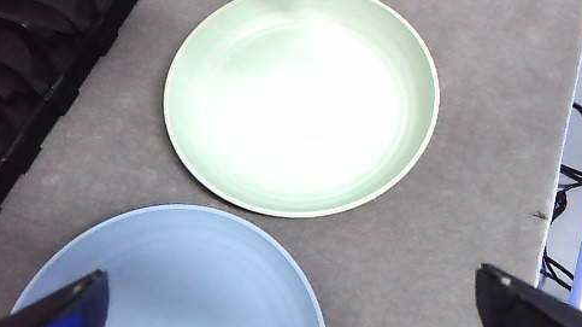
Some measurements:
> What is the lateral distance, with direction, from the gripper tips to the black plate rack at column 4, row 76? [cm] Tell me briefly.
Close to 21.9 cm to the left.
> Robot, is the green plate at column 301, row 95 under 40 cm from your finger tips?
yep
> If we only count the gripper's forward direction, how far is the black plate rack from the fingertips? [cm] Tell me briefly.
Looks like 30.2 cm.
